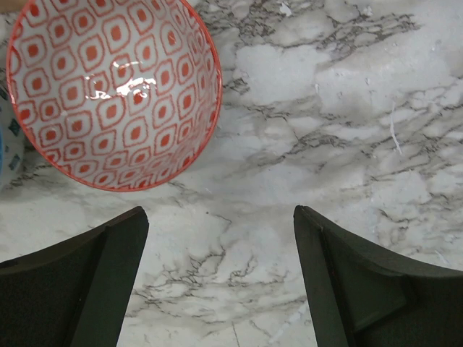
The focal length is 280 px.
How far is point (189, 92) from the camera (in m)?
0.194
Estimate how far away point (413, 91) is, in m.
0.201
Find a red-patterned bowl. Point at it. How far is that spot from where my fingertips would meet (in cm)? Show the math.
Where the fingertips would meet: pixel (220, 212), depth ≈ 14.9 cm
Red-patterned bowl: pixel (114, 79), depth ≈ 19.6 cm
Forward = object depth - fingertip depth = 19.6 - 14.9 = 4.7 cm
Right of the fingertips ≈ -7.6 cm
Down from the fingertips ≈ -8.6 cm
Total distance = √(forward² + right² + down²) = √(4.7² + (-7.6)² + (-8.6)²) = 12.4 cm
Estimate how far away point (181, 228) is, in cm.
23.2
